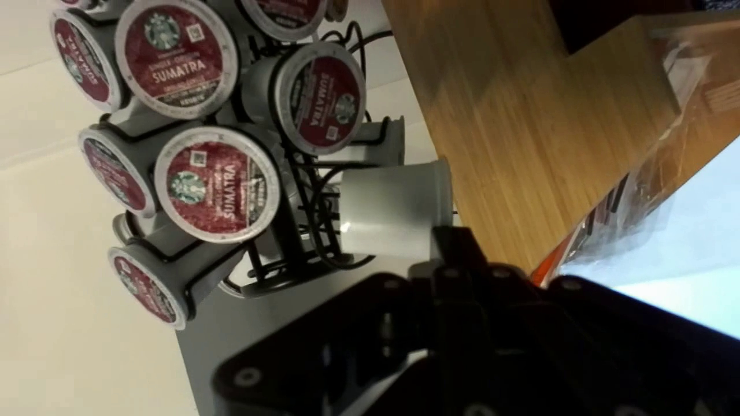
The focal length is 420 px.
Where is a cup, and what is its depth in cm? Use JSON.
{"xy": [396, 198], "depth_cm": 17.7}
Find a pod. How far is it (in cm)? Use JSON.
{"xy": [217, 175], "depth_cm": 17.5}
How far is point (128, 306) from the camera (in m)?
0.505
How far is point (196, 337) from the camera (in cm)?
54.8
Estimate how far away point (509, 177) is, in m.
0.304
